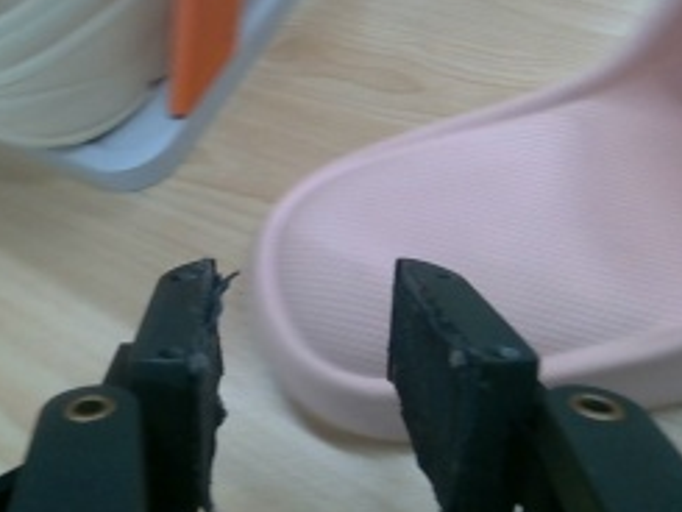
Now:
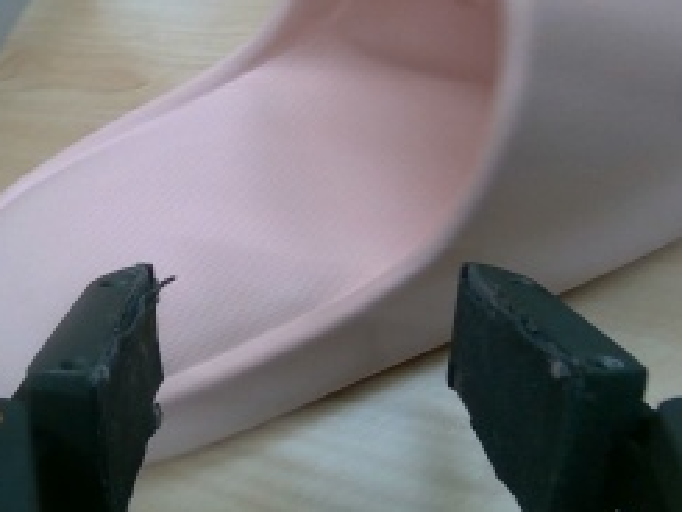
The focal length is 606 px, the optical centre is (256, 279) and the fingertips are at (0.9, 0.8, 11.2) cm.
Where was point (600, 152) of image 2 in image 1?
out of view
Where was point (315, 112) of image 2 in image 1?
[639, 151]
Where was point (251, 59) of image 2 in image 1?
[576, 92]
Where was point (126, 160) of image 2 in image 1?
[447, 163]
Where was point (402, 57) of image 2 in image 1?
out of view
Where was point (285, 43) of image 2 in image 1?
[612, 82]
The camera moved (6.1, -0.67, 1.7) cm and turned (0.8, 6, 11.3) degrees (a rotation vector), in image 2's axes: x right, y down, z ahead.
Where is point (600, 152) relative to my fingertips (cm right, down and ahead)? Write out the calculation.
Same point in image 1: out of view, so can't triangulate
Depth ~ 11.6 cm
Right of the camera = (x - centre x) * depth / focal length = (600 - 256) * 11.6 / 606 = 6.6 cm
Down from the camera = (y - centre y) * depth / focal length = (152 - 279) * 11.6 / 606 = -2.4 cm
Offset = (right, down, depth) - fingertips = (6.6, -2.4, 11.6) - (0.9, 0.8, 11.2) = (5.7, -3.2, 0.4) cm
Would the fingertips close on that exact spot? no
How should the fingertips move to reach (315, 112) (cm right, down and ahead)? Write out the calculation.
Same point in image 1: (639, 151)
Lens distortion: small
Without the rotation = (639, 151) rotated by (-0.8, -6, -11.3) degrees = (526, 104)
Parallax in x = 526 - 315 = 211 px
Pixels from centre = 526 - 256 = 270 px
Depth = (focal length * move right - pixels from centre * move ahead) / parallax = (606 * 6.1 - 270 * 1.7) / 211 = (3696.6 - 459) / 211 = 3237.6 / 211 = 15.3 cm
Right of the camera = (x - centre x) * depth / focal length = (315 - 256) * 15.3 / 606 = 1.5 cm
Down from the camera = (y - centre y) * depth / focal length = (112 - 279) * 15.3 / 606 = -4.2 cm
Offset = (right, down, depth) - fingertips = (1.5, -4.2, 15.3) - (0.9, 0.8, 11.2) = (0.6, -5.0, 4.1) cm
Would the fingertips close on that exact spot? no
